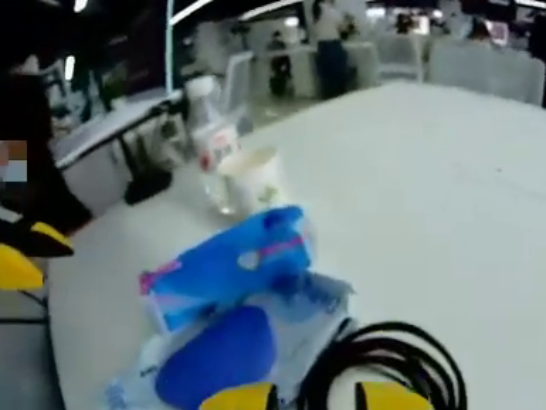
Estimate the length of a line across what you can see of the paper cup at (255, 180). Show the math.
Real size ≈ 5.6 cm
Edges: (227, 186), (280, 176)
Size in pixels = √((280 − 227)² + (186 − 176)²) = 54 px
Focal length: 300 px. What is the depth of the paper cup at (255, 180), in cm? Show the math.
Depth = focal length × real size ÷ size in pixels = 300 × 5.6 ÷ 54 = 31.1 cm
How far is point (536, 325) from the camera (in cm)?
18.3
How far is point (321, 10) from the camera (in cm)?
267.0
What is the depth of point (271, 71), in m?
3.892
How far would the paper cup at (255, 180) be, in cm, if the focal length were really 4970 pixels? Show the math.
Depth = focal length × real size ÷ size in pixels = 4970 × 5.6 ÷ 54 = 515.4 cm
